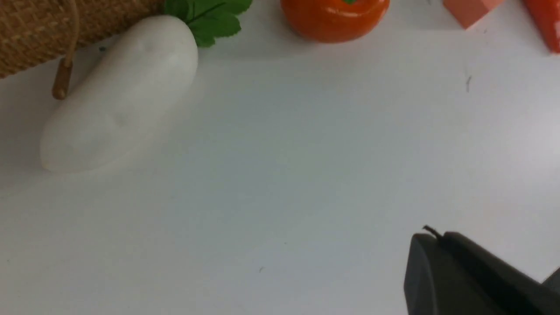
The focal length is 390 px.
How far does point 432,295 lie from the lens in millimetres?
88

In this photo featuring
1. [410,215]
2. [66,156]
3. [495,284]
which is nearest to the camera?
[495,284]

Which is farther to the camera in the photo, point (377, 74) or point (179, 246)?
point (377, 74)

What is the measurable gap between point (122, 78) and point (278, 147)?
5.03 inches

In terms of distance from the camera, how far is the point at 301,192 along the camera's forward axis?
0.31m

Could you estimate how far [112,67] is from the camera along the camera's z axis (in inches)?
9.44

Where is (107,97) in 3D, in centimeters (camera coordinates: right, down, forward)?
(-10.4, -3.8, 23.4)

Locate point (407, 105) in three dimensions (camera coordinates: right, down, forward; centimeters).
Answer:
(11.3, -5.2, 36.1)

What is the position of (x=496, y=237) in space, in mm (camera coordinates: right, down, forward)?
(187, 66, 348)

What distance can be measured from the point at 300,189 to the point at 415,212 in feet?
0.33

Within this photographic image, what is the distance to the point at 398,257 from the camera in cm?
31.9

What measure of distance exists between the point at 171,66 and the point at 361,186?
0.17 meters

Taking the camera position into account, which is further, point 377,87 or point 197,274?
point 377,87

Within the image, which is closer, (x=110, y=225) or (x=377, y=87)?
(x=110, y=225)

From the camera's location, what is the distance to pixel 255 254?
0.952 ft

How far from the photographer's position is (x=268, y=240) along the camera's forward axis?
0.30 metres

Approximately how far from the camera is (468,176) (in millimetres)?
357

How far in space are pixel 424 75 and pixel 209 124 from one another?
0.21 m

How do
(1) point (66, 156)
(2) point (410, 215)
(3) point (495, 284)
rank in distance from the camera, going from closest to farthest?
1. (3) point (495, 284)
2. (1) point (66, 156)
3. (2) point (410, 215)

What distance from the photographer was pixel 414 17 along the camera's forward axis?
39.2 centimetres

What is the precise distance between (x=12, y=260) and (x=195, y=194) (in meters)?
0.12

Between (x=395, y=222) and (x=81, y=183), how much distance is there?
9.43 inches

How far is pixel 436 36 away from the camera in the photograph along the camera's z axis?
392mm
